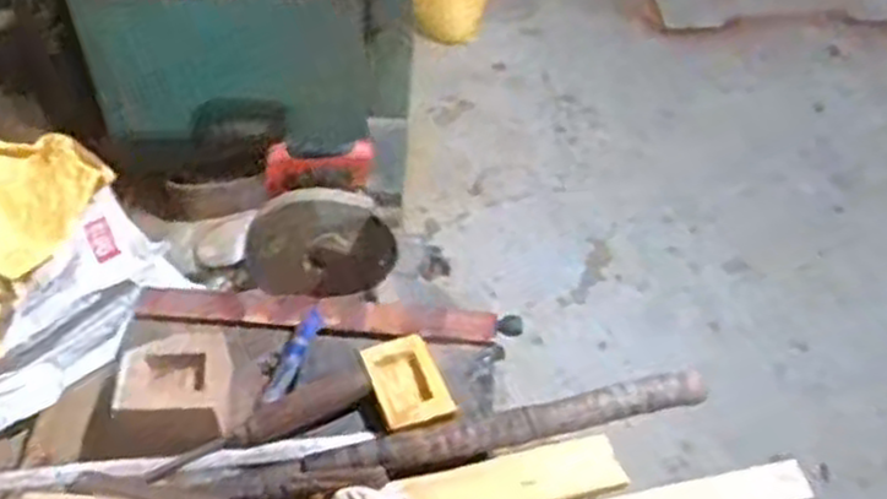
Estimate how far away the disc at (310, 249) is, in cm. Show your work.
Edge pixels: (243, 248), (398, 248)
Real span across the line of sight ~ 25.2 cm
Apparent span = 398 - 243 = 155 px
Focal length ~ 910 px
Depth = focal length * real span / apparent span = 910 * 25.2 / 155 = 147.9 cm
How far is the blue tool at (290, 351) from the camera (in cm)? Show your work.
Edge pixels: (314, 307), (269, 403)
Real span across the line of sight ~ 10.8 cm
Apparent span = sqrt((314 - 269)**2 + (403 - 307)**2) = 106 px
Depth = focal length * real span / apparent span = 910 * 10.8 / 106 = 92.7 cm
